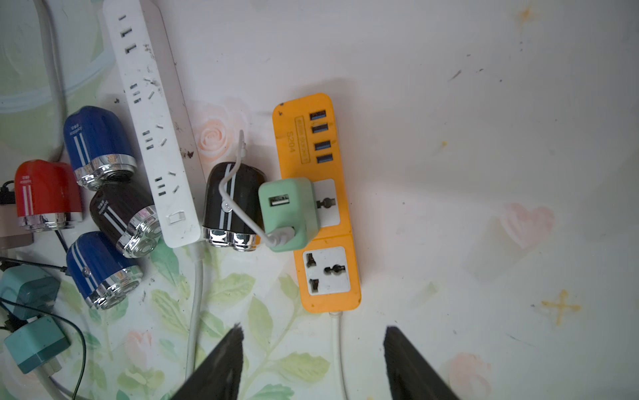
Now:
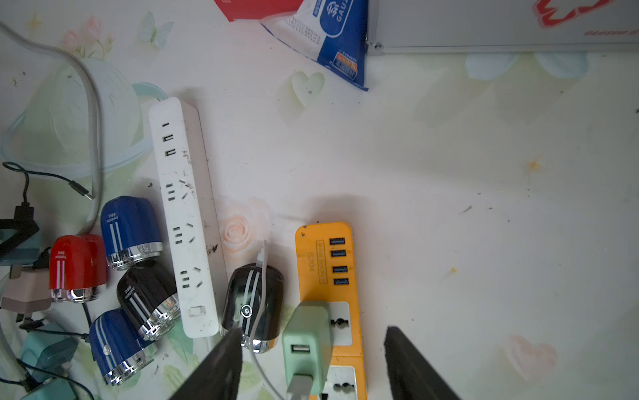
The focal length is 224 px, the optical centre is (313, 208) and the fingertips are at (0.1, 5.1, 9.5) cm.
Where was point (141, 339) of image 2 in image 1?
[122, 258]
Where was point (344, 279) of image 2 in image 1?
[327, 156]
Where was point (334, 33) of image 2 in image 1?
out of view
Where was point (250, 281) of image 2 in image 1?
[228, 174]
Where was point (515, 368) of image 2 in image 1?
[511, 237]
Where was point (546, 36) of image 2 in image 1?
out of view
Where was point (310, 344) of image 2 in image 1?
[289, 193]
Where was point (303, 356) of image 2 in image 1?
[283, 208]
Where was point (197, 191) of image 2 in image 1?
[164, 89]
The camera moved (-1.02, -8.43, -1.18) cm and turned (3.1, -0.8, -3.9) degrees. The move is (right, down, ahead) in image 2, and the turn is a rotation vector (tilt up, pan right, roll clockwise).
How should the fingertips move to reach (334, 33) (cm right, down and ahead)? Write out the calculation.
Match in image 1: out of view, so can't triangulate
Estimated depth ≈ 18.7 cm
Right of the camera ≈ 1.8 cm
Down from the camera ≈ -13.7 cm
Offset = (right, down, depth) − fingertips = (1.8, -13.7, 18.7) − (0.1, 5.1, 9.5) = (1.7, -18.8, 9.2) cm
Is that point where the fingertips would close? no
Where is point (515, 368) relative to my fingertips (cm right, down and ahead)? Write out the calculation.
Match in image 1: (511, 237)
Lens distortion: small, but non-square pixels can throw off triangulation
Estimated depth ≈ 19.1 cm
Right of the camera ≈ 17.3 cm
Down from the camera ≈ 12.7 cm
Offset = (right, down, depth) − fingertips = (17.3, 12.7, 19.1) − (0.1, 5.1, 9.5) = (17.2, 7.6, 9.6) cm
Is that point where the fingertips would close? no
